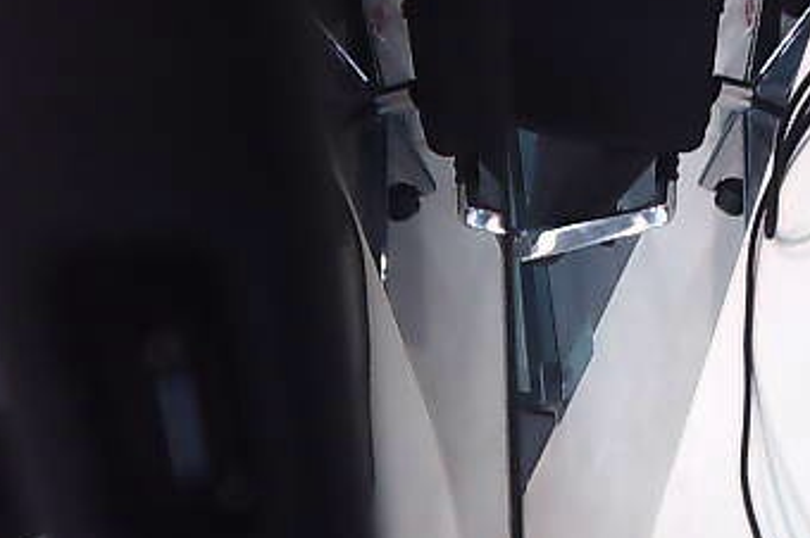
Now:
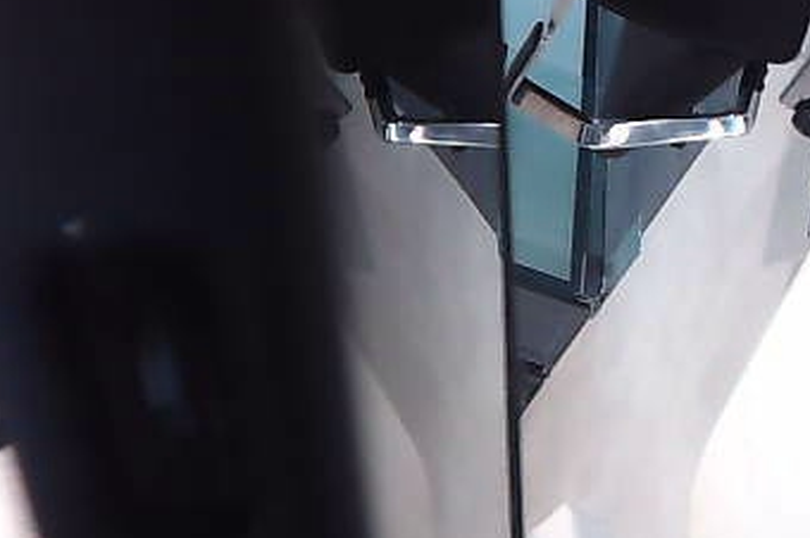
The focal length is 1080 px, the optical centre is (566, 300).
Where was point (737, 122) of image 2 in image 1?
[658, 212]
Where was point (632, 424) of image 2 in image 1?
[613, 525]
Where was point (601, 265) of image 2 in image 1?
[559, 371]
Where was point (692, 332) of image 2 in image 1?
[655, 422]
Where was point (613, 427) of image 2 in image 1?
[595, 530]
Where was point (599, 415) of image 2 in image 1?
[579, 521]
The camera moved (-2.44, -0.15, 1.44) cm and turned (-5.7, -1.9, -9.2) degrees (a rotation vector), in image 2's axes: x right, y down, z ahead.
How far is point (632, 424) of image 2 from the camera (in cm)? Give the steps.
In image 1: (613, 525)
Lens distortion: small
Without the rotation = (613, 525) rotated by (5.7, 1.9, 9.2) degrees = (620, 423)
Disparity in x = 620 − 632 = -12 px
Pixels from centre = 620 − 566 = 54 px
Depth = (focal length × move right − pixels from centre × move ahead) ÷ disparity = (1080 × (-2.44) − 54 × 1.44) ÷ (-12) = (-2635.2 − 77.76) ÷ (-12) = -2712.96 ÷ (-12) = 226.1 cm
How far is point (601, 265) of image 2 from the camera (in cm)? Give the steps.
In image 1: (559, 371)
Lens distortion: small
Without the rotation = (559, 371) rotated by (5.7, 1.9, 9.2) degrees = (592, 265)
Disparity in x = 592 − 601 = -9 px, too small to triangulate
Estimated depth ≈ 299.8 cm
